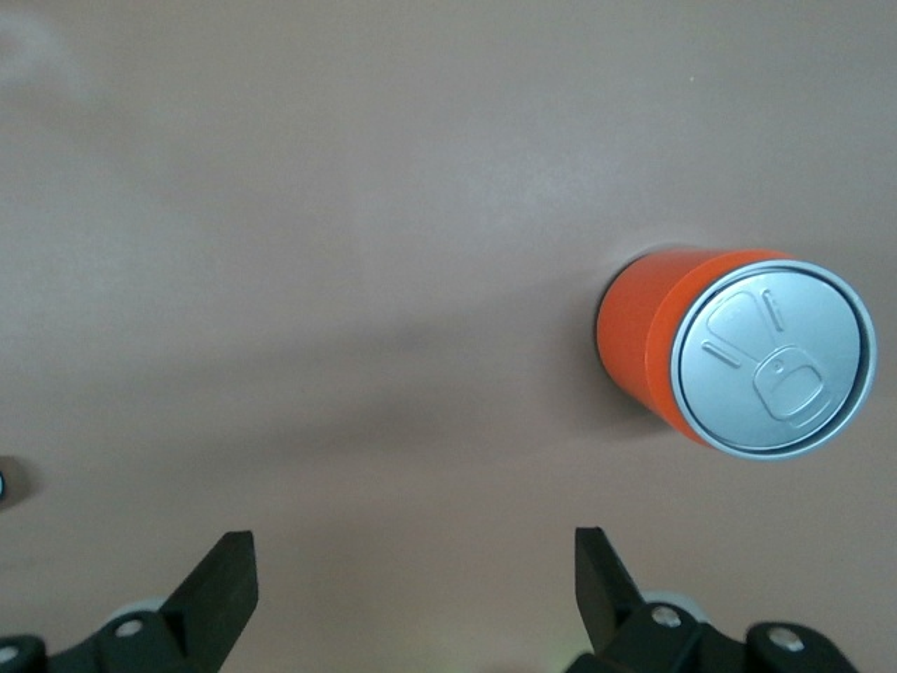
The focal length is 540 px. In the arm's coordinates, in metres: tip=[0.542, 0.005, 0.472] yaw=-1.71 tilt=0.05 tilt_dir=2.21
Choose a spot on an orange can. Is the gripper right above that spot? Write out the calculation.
Orange can: at (746, 347)
Spot straight below the gripper: (452, 328)
Gap right in the image ≈ 0.240 m
Gap up in the image ≈ 0.008 m (as if seen from straight overhead; perspective puts the point's pixel below the landing spot)
Image right, in the arm's axes = (cos(yaw), sin(yaw)) = (cos(-1.71), sin(-1.71)) = (-0.139, -0.990)
Image up, in the arm's axes = (-sin(yaw), cos(yaw)) = (0.990, -0.139)
Move = gap right * image right + gap up * image up = 0.240 * (-0.139, -0.990) + 0.008 * (0.990, -0.139) = (-0.025, -0.239) m
Goal = tip + move = (0.542, 0.005) + (-0.025, -0.239) = (0.517, -0.234) m
Length of the move = sqrt((-0.025)^2 + (-0.239)^2) = 0.240 m
Lined up (within 0.02 m)? 0.240 >= 0.02, so no
